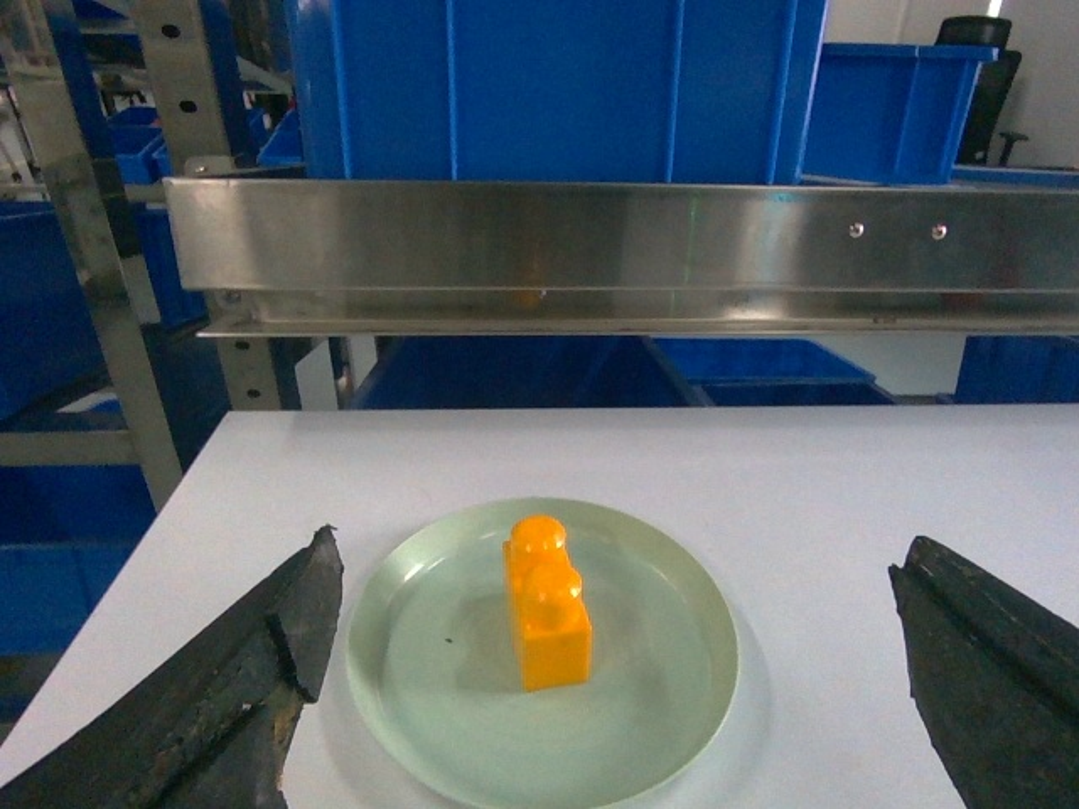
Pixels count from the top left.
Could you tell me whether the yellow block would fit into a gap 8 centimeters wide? Yes
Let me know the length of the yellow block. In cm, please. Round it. 8 centimeters
